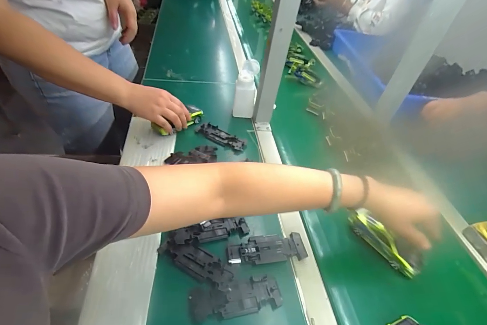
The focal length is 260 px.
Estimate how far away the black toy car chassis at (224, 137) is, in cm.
62.7
